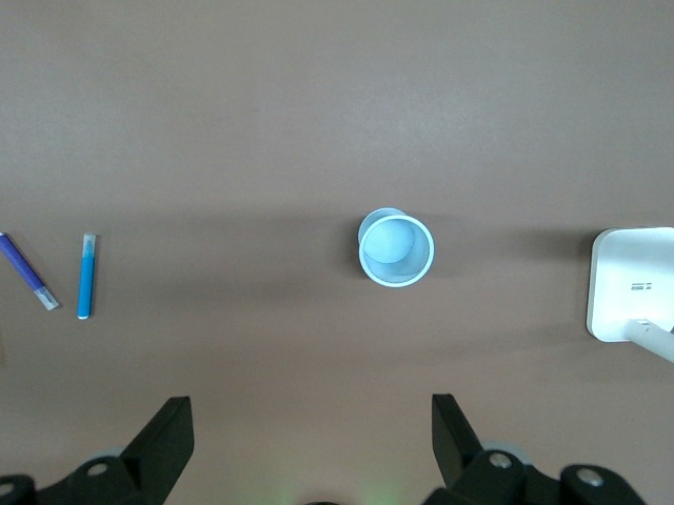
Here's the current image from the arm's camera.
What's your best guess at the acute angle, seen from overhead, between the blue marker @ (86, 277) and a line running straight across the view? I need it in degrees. 80°.
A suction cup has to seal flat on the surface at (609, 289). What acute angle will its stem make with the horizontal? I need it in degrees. 89°.
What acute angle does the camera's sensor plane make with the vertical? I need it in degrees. 77°.
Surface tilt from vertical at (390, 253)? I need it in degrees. 88°.
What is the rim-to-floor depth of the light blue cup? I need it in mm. 93 mm.
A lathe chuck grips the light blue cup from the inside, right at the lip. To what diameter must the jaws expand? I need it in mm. 83 mm.
